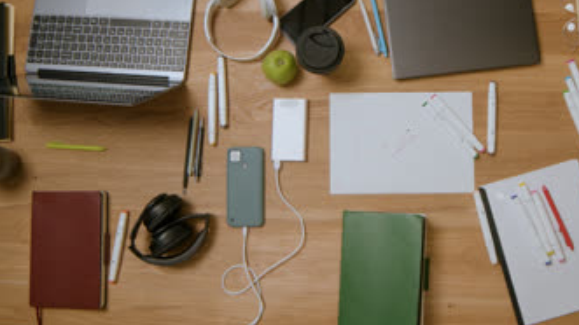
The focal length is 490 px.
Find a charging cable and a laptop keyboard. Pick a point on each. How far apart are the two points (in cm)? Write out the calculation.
Charging cable: pixel (254, 275), depth ~ 95.6 cm
Laptop keyboard: pixel (109, 42), depth ~ 99.9 cm
Offset in the image plane ~ 55.9 cm
Depth offset = 99.9 - 95.6 = 4.3 cm
Distance = sqrt(offset in the image plane**2 + depth offset**2) = sqrt(55.9**2 + 4.3**2) = 56.1 cm
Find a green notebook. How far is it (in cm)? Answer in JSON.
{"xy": [382, 276], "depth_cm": 91.2}
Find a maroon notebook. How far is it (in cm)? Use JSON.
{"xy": [69, 248], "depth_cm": 97.3}
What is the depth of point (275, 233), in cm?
96.8
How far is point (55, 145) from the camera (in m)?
1.011
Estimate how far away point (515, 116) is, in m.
0.990
